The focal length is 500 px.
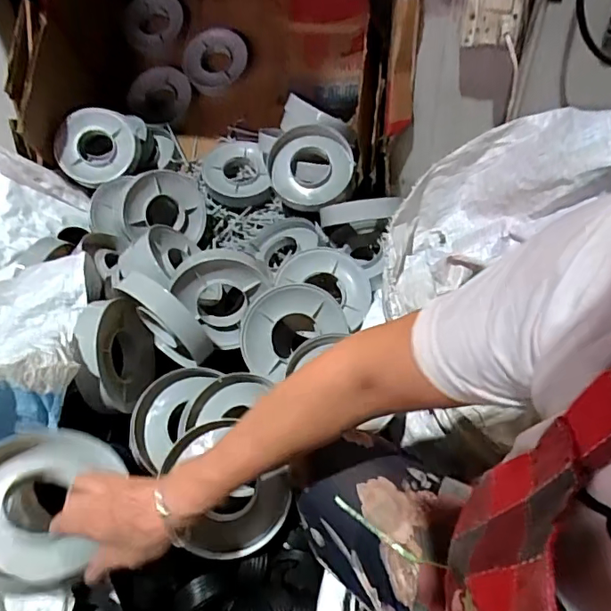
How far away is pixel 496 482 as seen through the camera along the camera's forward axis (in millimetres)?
280

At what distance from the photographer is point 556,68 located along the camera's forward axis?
3.218 ft

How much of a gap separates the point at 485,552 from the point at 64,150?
1102 mm

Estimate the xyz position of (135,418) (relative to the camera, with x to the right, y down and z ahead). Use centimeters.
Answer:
(-22.5, 15.0, 67.2)

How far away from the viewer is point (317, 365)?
0.427m

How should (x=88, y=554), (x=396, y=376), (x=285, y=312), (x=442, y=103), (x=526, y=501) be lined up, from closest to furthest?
(x=526, y=501)
(x=396, y=376)
(x=88, y=554)
(x=285, y=312)
(x=442, y=103)

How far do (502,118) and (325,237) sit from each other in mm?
470

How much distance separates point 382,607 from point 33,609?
0.343 meters

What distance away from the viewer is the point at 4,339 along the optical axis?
69.4 centimetres

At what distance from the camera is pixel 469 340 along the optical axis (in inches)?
11.78

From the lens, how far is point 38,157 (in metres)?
1.069

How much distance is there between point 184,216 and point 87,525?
0.708 m

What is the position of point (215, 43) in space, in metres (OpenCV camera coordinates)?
(-0.231, -0.673, 1.322)

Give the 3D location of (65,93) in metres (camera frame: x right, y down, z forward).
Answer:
(-0.538, -0.476, 1.161)

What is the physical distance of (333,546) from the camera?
1.717 feet

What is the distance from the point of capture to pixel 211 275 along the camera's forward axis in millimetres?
748

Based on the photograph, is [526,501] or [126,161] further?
[126,161]

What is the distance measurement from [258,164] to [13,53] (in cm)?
52.7

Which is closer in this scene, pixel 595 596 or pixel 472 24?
pixel 595 596

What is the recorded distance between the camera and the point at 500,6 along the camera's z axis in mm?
844

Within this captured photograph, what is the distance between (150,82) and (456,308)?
1.238 meters

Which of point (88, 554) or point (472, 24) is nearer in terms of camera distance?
point (88, 554)

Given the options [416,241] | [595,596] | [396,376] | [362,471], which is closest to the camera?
[595,596]
